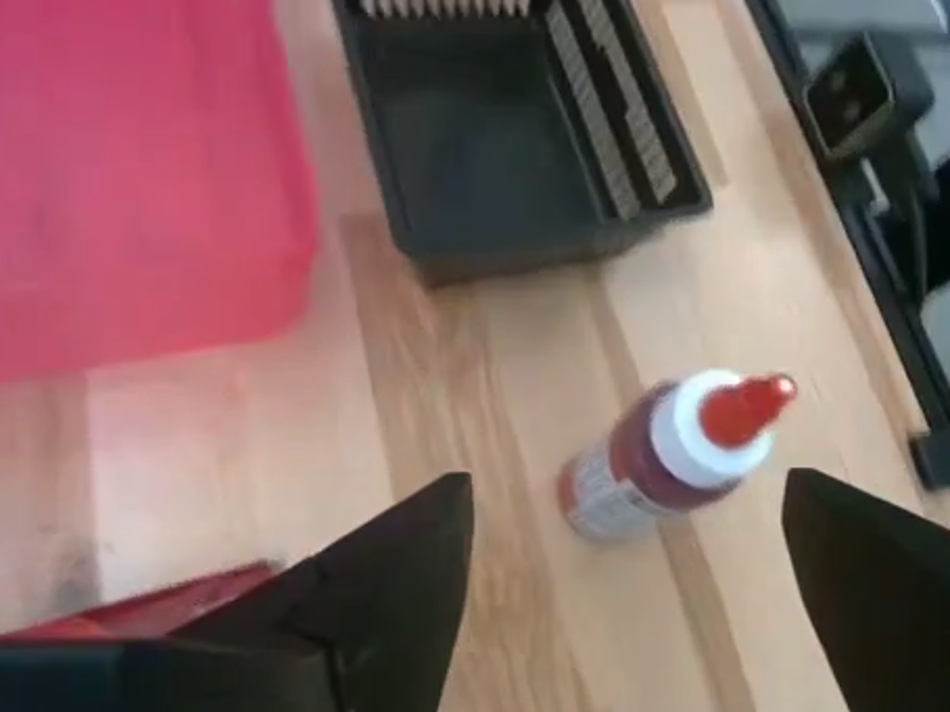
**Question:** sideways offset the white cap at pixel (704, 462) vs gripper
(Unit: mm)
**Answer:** 20mm right

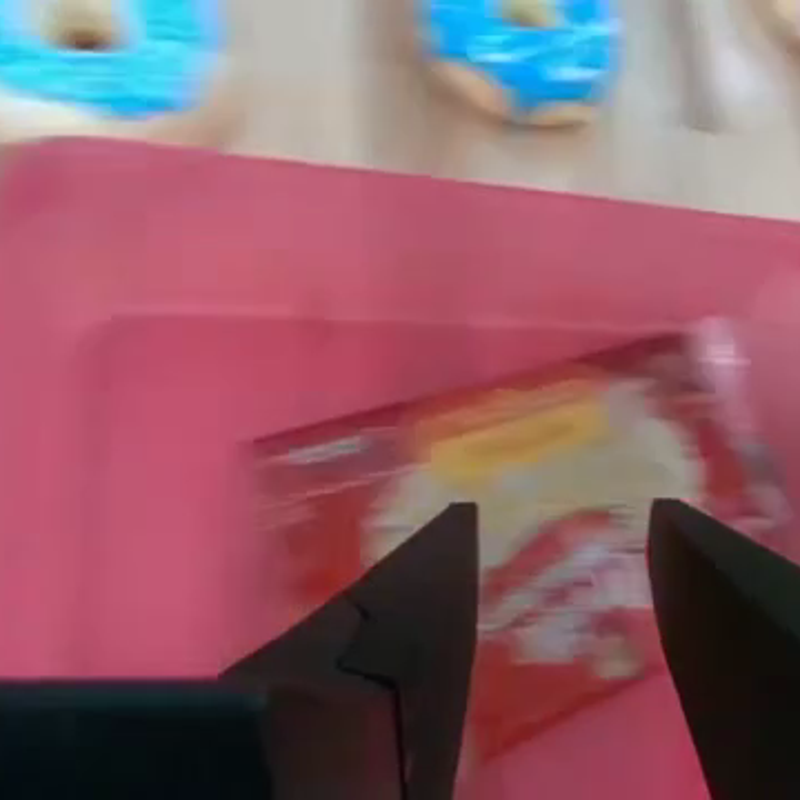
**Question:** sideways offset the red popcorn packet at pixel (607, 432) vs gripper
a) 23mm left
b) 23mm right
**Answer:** b) 23mm right

